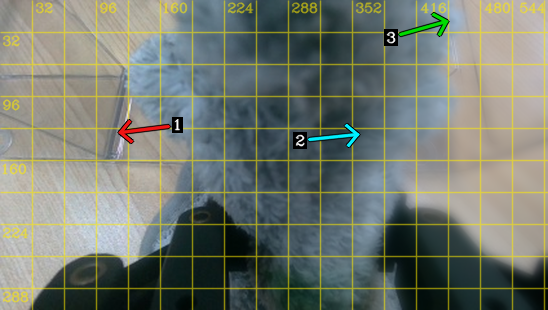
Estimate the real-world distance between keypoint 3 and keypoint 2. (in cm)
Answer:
3.2 centimeters
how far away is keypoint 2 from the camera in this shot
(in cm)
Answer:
6.5 centimeters
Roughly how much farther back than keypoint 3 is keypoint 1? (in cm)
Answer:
7.6 centimeters
